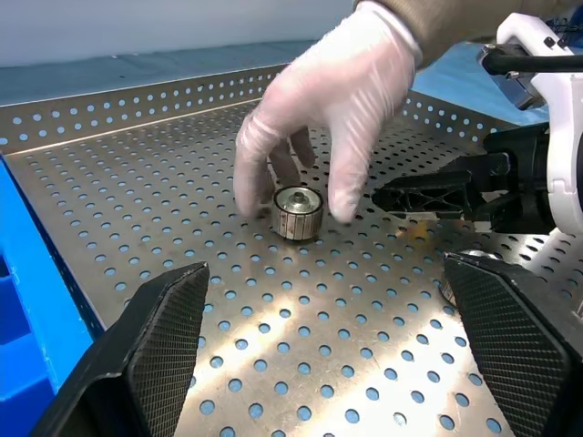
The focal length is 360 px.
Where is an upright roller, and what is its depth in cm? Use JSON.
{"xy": [299, 212], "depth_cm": 23.2}
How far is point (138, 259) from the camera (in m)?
0.218
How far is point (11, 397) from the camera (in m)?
0.109
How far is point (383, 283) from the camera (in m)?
0.220
